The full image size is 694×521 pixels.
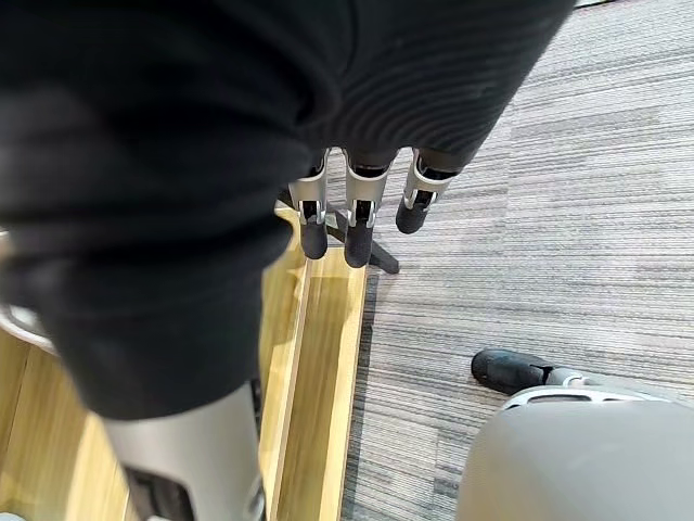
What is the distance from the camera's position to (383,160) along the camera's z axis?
0.366ft

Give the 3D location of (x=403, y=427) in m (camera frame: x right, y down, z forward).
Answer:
(0.111, 0.258, 0.555)

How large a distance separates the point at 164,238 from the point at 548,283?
56.6 cm

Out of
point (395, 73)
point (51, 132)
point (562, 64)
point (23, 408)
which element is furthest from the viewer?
point (562, 64)

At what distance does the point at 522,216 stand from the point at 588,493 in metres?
0.52

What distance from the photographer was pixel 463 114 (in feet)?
0.23

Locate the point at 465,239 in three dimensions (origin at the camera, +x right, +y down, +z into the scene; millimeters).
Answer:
(220, -61, 565)

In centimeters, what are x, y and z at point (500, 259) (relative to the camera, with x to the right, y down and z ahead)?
(26.4, -2.4, 53.3)

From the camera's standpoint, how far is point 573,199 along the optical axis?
0.50 metres

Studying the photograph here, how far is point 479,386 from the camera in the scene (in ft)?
1.69

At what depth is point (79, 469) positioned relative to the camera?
0.852 ft

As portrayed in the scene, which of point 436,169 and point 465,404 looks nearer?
point 436,169

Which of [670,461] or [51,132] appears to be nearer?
[51,132]

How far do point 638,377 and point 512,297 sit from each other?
180 mm

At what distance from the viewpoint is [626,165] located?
1.572 ft

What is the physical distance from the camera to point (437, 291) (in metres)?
0.57

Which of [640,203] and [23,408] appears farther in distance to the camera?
[640,203]

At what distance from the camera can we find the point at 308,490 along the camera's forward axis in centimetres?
50.7

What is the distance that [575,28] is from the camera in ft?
1.81

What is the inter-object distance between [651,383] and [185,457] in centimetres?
57.9

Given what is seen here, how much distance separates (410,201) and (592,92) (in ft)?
1.92

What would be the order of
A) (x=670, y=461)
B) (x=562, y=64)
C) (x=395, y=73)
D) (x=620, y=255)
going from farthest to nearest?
(x=562, y=64) → (x=620, y=255) → (x=670, y=461) → (x=395, y=73)

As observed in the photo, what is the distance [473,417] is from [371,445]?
0.18m
